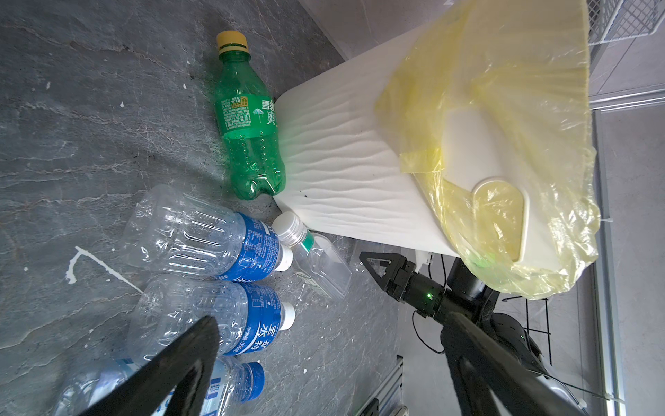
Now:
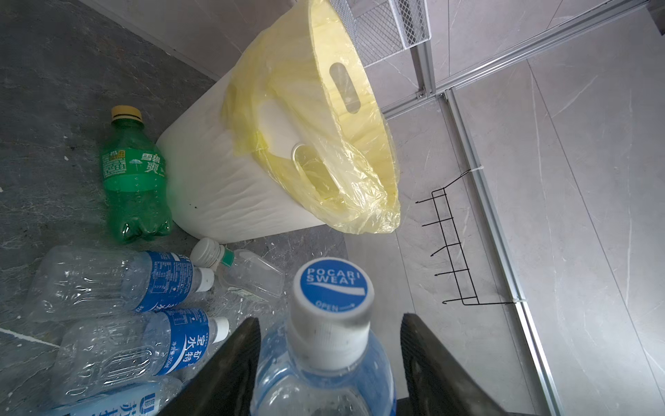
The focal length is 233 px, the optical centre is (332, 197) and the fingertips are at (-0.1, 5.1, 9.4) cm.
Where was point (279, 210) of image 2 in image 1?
[408, 233]
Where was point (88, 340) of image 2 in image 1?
[172, 301]
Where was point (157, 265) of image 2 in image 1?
[250, 234]
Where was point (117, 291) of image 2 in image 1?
[209, 254]
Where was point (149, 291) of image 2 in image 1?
[237, 262]
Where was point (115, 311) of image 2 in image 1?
[201, 273]
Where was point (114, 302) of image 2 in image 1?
[203, 264]
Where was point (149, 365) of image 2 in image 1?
[222, 345]
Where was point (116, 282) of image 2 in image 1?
[211, 244]
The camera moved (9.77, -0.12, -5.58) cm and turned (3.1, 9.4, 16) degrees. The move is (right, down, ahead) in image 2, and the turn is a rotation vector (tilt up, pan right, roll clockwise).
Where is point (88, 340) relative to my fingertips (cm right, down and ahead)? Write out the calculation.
Same point in image 1: (172, 301)
Lens distortion: small
Corrected for the turn = (172, 301) rotated by (-3.1, -9.4, -16) degrees = (147, 385)
Disparity in x = 147 − 88 = 59 px
Pixels from centre = 147 − 332 = -185 px
Depth = (focal length × move right − pixels from centre × move ahead) / disparity = (233 × 9.77 − (-185) × (-5.58)) / 59 = (2276.41 − 1032.3) / 59 = 1244.11 / 59 = 21.1 cm
Right of the camera ≈ -22.1 cm
Down from the camera ≈ 12.1 cm
Offset = (right, down, depth) − fingertips = (-22.1, 12.1, 21.1) − (-0.1, 5.1, 9.4) = (-22.0, 7.0, 11.7) cm
If I closed now, would that point be between the fingertips? no
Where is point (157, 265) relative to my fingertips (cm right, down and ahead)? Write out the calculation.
Same point in image 1: (250, 234)
Lens distortion: small
Corrected for the turn = (250, 234) rotated by (-3.1, -9.4, -16) degrees = (220, 279)
Disparity in x = 220 − 157 = 63 px
Pixels from centre = 220 − 332 = -112 px
Depth = (focal length × move right − pixels from centre × move ahead) / disparity = (233 × 9.77 − (-112) × (-5.58)) / 63 = (2276.41 − 624.96) / 63 = 1651.45 / 63 = 26.2 cm
Right of the camera ≈ -19.7 cm
Down from the camera ≈ 7.2 cm
Offset = (right, down, depth) − fingertips = (-19.7, 7.2, 26.2) − (-0.1, 5.1, 9.4) = (-19.6, 2.1, 16.8) cm
If I closed now, would that point be between the fingertips? no
